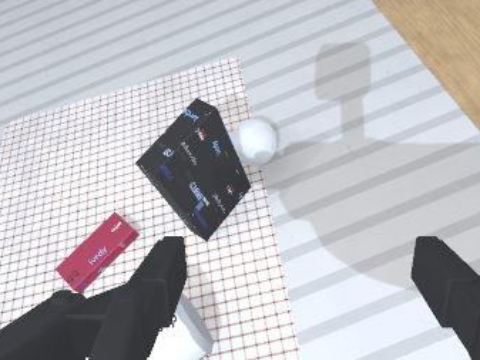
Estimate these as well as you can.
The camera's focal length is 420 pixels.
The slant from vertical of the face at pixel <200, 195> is 0°.
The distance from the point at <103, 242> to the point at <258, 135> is 156 mm.
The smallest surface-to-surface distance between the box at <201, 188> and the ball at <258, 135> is 9 mm.
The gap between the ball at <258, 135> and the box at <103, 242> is 104 mm.
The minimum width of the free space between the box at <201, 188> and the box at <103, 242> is 45 mm.
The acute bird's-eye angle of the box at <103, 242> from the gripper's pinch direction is 48°.
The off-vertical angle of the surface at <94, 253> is 89°.
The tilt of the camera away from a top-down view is 36°.
